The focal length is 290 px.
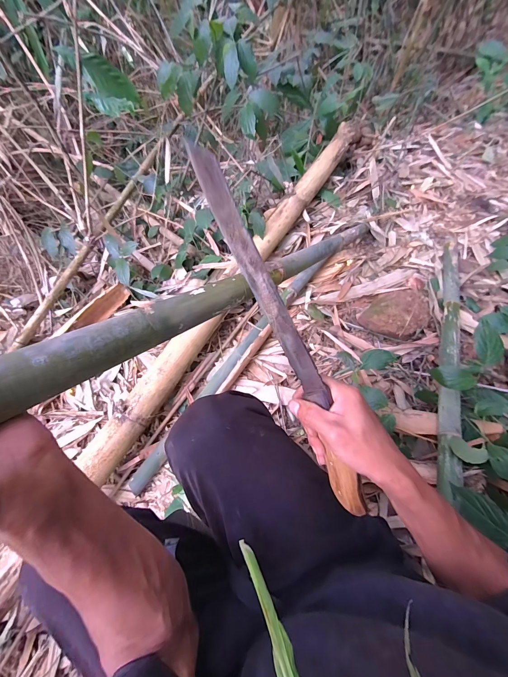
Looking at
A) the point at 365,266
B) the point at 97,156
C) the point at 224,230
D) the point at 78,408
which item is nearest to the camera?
the point at 224,230

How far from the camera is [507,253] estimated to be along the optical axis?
96.2 centimetres

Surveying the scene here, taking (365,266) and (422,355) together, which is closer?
(422,355)

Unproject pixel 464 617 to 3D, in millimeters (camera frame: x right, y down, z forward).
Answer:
(161, 213, 223)

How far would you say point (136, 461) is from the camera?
2.451ft

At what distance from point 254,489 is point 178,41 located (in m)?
1.08

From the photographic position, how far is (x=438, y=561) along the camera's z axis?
0.29 m

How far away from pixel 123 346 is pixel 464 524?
0.36 m

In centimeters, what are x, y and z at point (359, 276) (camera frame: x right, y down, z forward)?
(35.7, -20.9, 98.8)

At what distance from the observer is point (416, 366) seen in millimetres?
767

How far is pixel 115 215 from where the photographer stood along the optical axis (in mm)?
1082

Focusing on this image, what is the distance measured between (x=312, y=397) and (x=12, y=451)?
0.813 feet

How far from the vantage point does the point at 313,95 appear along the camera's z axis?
44.79 inches

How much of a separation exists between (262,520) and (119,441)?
1.528 feet

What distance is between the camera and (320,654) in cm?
23.1

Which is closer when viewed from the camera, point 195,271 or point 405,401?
point 405,401

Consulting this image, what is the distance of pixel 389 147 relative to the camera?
1438 millimetres

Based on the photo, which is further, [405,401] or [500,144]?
[500,144]

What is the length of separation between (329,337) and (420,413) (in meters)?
0.31

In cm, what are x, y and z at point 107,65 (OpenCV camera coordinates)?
(-38.3, -71.2, 76.2)

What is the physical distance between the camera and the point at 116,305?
1.01 metres

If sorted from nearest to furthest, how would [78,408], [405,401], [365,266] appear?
[405,401], [78,408], [365,266]

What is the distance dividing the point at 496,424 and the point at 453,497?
232 mm
